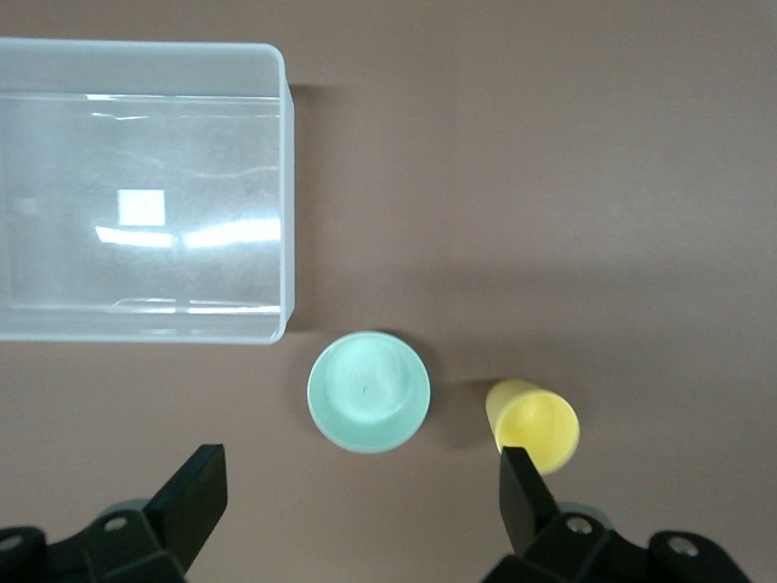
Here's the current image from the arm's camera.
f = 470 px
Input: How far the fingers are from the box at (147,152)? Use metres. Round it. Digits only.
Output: 0.44
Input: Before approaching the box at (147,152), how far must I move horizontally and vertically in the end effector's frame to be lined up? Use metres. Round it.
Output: left 0.24 and up 0.18
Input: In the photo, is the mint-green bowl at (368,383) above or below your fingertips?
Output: above
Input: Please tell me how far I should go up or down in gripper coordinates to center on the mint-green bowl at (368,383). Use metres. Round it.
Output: down 0.06
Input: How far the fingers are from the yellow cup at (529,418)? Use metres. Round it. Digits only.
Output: 0.37
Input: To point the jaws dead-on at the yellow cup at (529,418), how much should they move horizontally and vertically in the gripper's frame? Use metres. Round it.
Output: right 0.15 and down 0.09
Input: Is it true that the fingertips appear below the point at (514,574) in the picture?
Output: no
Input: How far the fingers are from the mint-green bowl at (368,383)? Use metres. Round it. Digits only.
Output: 0.34
